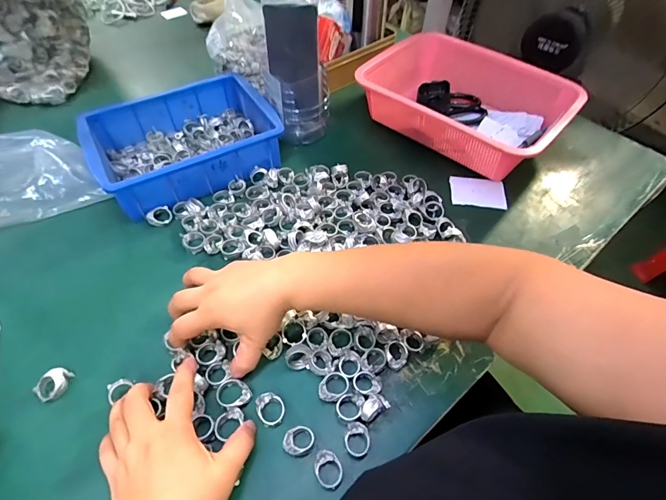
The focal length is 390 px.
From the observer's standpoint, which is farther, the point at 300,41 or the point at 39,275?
the point at 300,41

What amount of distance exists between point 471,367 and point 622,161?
1.343 feet

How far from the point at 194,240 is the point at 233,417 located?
22.7 centimetres

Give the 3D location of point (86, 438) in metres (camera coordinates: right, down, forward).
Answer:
(-0.231, 0.176, 0.361)

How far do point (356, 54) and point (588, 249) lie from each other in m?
0.511

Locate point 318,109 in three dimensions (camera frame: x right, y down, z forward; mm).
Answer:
(-23, -217, 593)

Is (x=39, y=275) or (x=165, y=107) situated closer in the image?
(x=39, y=275)

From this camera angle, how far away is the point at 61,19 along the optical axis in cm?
65.7

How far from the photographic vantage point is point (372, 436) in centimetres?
35.6

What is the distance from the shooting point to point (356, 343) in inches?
15.78

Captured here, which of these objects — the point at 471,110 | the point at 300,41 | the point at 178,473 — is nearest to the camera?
the point at 178,473

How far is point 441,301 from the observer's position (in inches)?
12.45

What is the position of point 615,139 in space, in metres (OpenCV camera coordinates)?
(0.436, -0.170, 0.595)

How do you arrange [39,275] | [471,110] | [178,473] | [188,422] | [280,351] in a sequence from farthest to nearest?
[471,110]
[39,275]
[280,351]
[188,422]
[178,473]

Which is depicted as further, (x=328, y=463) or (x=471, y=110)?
(x=471, y=110)

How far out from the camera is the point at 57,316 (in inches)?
16.31

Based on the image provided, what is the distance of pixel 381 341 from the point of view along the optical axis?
0.409 meters

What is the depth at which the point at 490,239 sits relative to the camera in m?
0.511

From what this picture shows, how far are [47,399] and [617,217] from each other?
2.311 ft

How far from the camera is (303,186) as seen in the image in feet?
1.800

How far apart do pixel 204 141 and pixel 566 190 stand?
530mm

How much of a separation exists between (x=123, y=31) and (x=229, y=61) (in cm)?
42.9

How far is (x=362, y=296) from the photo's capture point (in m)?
0.337
